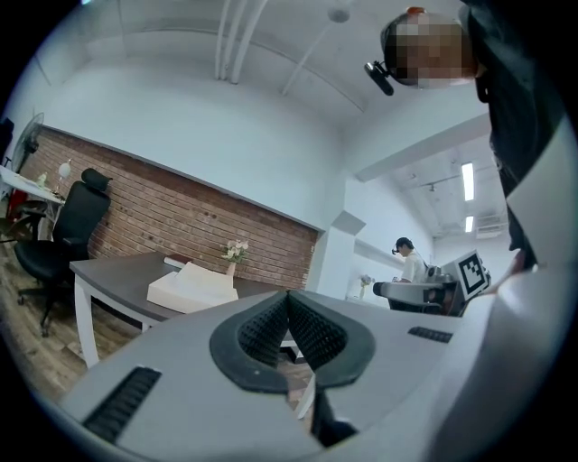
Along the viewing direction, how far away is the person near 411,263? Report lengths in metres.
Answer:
1.211 m.
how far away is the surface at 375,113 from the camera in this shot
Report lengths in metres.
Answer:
Around 1.326 m.
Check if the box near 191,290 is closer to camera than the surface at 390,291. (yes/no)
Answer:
no
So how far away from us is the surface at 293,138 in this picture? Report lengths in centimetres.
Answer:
143.0 cm or so.
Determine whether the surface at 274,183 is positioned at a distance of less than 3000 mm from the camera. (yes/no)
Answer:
yes
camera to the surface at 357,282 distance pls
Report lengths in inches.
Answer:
Looks like 68.9 in.
